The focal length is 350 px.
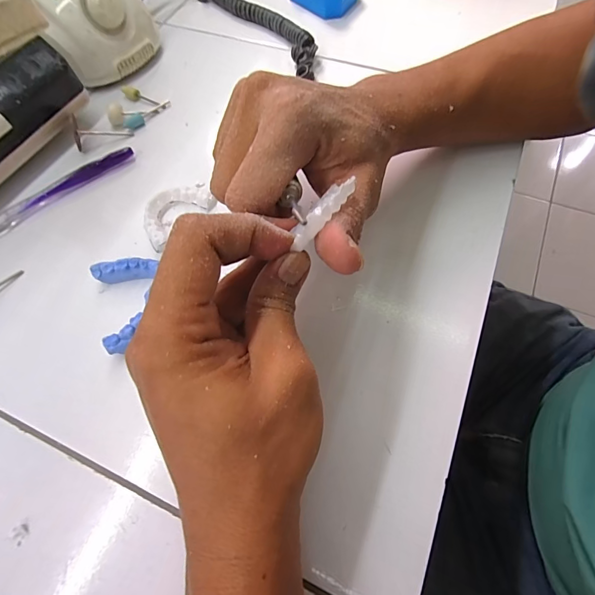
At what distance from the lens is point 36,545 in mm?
529

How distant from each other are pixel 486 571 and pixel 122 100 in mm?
586

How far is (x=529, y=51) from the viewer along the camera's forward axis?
0.787 feet

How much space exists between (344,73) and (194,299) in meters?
0.329

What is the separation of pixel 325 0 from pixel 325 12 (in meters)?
0.010

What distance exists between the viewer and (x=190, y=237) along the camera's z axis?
0.431 feet

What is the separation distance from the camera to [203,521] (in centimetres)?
13.0

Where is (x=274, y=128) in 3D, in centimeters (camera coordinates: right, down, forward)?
(-1.1, -7.8, 16.2)

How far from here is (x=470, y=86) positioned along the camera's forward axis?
23.1 centimetres

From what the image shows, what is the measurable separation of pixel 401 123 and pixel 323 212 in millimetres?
106

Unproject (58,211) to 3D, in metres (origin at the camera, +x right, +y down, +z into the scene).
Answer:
(-0.194, -0.070, 0.284)

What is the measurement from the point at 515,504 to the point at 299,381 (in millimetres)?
342

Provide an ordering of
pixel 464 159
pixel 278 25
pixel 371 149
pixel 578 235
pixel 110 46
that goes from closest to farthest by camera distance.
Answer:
pixel 371 149 → pixel 464 159 → pixel 110 46 → pixel 278 25 → pixel 578 235

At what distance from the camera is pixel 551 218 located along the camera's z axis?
1274 millimetres

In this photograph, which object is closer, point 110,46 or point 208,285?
point 208,285

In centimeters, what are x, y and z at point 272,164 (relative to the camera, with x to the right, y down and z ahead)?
(-1.2, -6.3, 16.4)

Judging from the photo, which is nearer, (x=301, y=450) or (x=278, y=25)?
(x=301, y=450)

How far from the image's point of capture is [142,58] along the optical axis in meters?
0.351

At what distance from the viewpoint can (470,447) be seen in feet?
1.316

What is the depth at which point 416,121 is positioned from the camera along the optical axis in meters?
0.220

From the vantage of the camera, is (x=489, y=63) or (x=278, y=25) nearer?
(x=489, y=63)

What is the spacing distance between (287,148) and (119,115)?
24.1 cm

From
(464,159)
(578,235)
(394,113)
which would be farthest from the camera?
(578,235)
